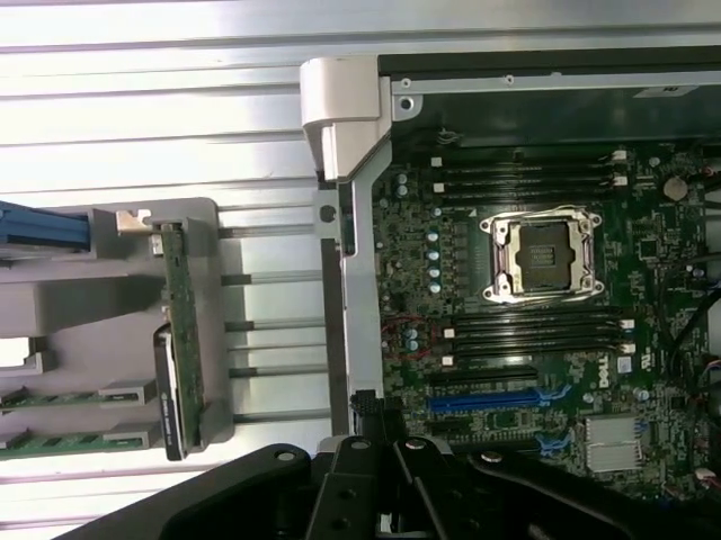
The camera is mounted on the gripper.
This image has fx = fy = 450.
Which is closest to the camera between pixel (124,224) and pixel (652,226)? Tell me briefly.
Weighing pixel (124,224) against pixel (652,226) for camera distance, the nearer is pixel (124,224).
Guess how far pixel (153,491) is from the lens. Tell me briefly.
Pixel (153,491) lies at roughly 37.6 cm from the camera.
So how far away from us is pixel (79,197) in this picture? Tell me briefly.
The z-distance from the camera to pixel (79,197) is 37.0 cm.
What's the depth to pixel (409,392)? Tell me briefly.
The range from the camera to pixel (409,392) is 36.4 cm.
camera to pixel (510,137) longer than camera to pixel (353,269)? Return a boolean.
true
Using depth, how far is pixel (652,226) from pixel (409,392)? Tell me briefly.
A straight line from pixel (652,226) to pixel (409,392) would be 24.6 cm long.
